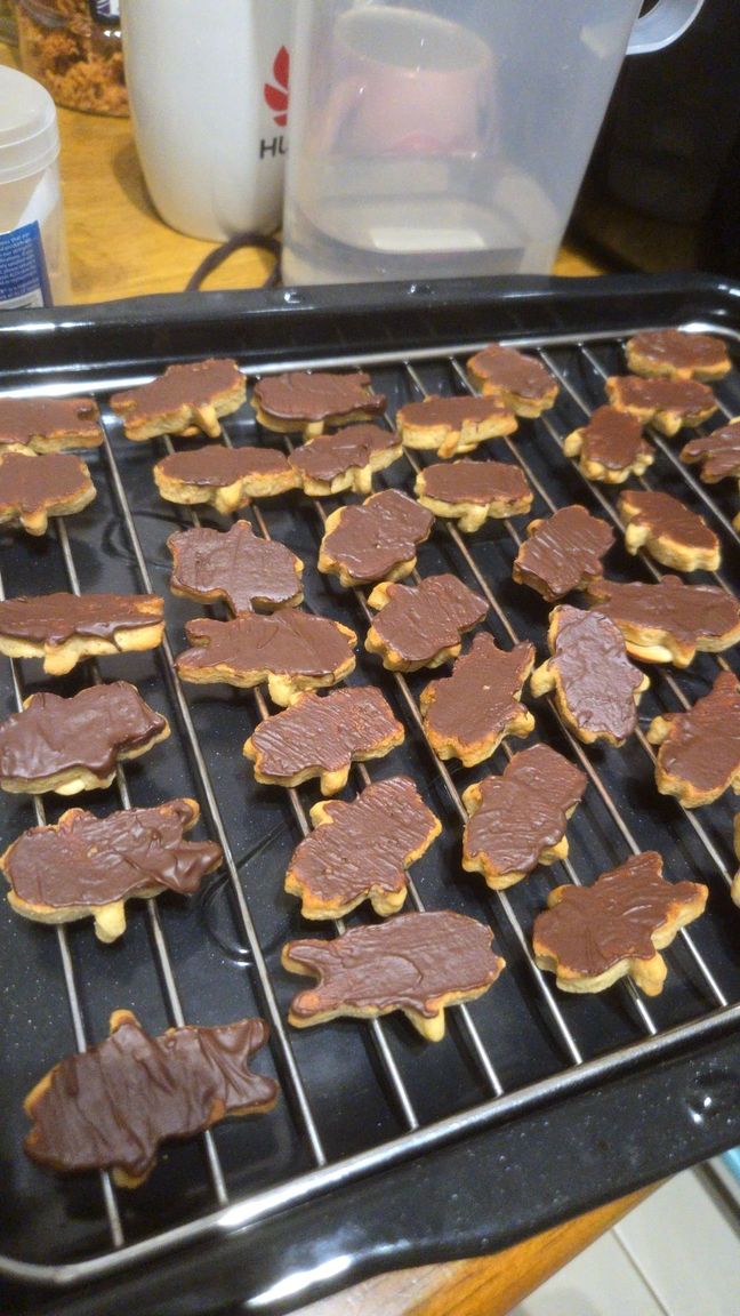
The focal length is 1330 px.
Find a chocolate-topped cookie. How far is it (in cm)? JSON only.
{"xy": [143, 1093], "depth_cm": 31.7}
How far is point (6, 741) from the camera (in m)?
0.356
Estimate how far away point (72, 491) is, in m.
0.406
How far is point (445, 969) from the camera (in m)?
0.340
